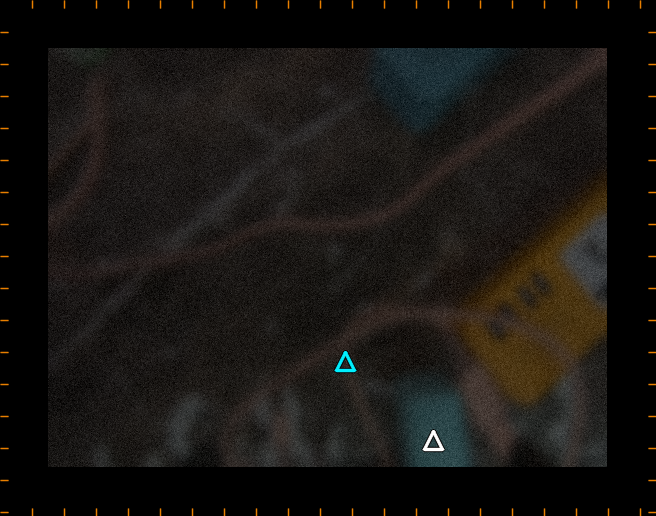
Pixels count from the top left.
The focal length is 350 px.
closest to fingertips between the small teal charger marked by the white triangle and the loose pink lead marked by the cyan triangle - The small teal charger
